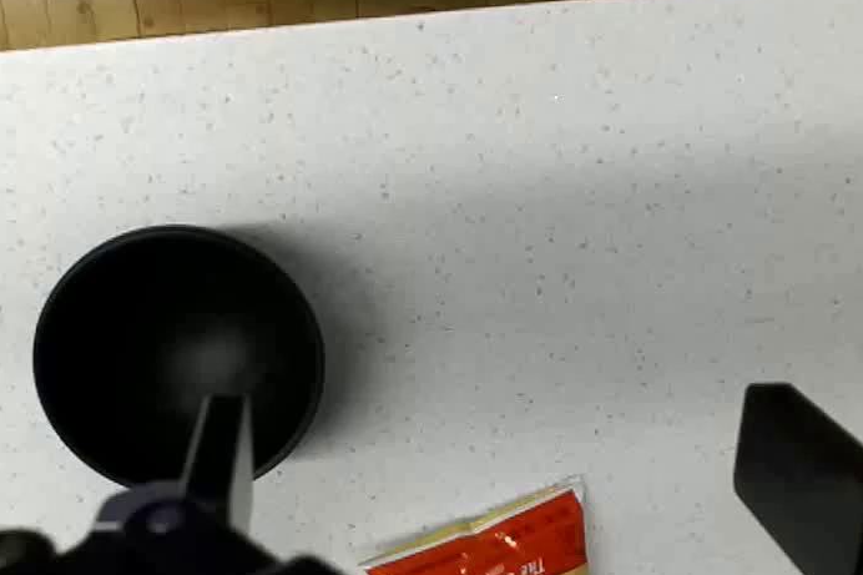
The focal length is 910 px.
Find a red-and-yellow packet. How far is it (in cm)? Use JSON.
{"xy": [496, 558], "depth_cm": 45.7}
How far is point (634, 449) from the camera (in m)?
0.476
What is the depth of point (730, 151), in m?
0.428
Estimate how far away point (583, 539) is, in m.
0.471
